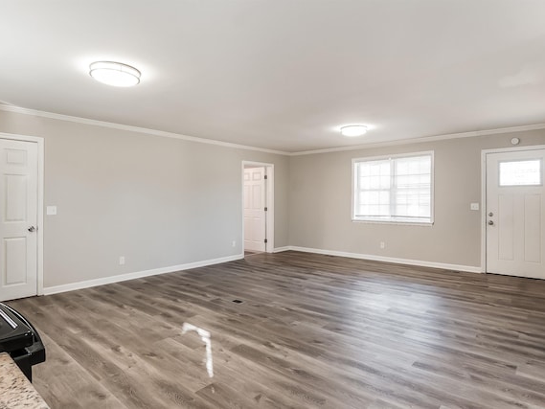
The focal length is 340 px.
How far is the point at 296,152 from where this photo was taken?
831 centimetres

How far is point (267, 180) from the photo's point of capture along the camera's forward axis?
8.16m

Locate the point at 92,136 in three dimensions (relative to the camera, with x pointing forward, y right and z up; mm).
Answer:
(5005, -2666, 1005)

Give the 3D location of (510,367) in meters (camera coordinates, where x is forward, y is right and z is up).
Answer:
(2.64, 1.82, -1.25)

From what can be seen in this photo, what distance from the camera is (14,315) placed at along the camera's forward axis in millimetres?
1141

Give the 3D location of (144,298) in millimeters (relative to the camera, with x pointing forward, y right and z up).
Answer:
(4434, -1680, -1228)

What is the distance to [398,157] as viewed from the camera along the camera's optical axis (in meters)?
6.80

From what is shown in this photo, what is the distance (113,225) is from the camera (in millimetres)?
5246

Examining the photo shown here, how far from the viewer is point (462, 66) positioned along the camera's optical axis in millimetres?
3045

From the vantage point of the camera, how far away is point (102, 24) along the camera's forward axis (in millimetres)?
2308

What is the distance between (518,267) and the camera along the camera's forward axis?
562 centimetres

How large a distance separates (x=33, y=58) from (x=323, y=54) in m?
2.44

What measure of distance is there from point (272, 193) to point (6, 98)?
17.4 ft

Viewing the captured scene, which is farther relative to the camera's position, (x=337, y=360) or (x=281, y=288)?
(x=281, y=288)

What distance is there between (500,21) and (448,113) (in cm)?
254

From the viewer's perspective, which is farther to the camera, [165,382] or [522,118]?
[522,118]

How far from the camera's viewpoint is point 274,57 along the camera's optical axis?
2854mm

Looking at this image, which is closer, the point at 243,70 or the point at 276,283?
the point at 243,70

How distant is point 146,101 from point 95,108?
2.74ft

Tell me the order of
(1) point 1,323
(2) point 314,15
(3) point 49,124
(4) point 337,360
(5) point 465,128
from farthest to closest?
(5) point 465,128 > (3) point 49,124 > (4) point 337,360 > (2) point 314,15 > (1) point 1,323

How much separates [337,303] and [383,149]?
3.88 metres

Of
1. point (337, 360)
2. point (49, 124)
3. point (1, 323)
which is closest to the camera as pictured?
point (1, 323)

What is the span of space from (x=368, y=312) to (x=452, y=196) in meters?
3.43
